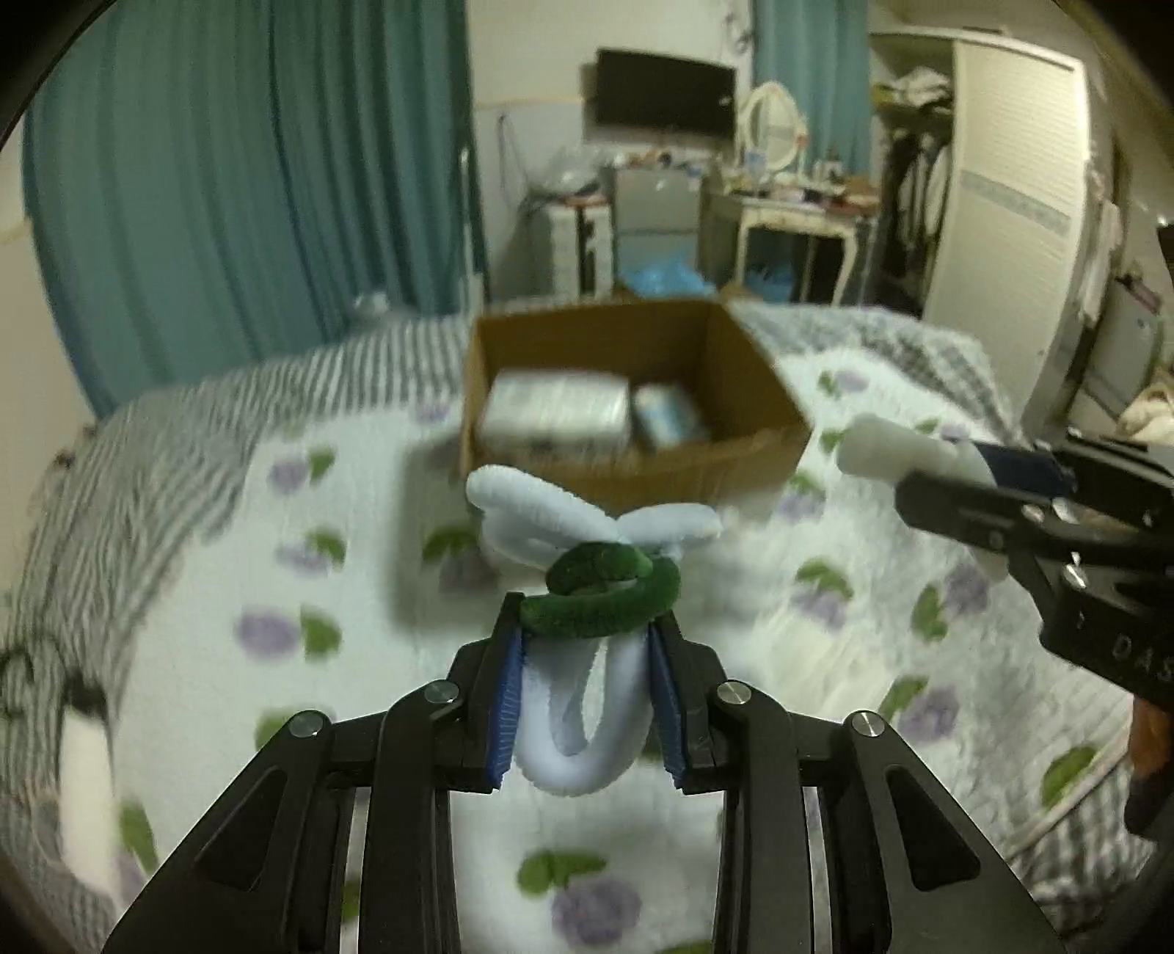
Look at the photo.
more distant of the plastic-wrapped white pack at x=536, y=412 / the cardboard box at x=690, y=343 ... cardboard box
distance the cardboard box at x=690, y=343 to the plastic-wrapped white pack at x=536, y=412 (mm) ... 223
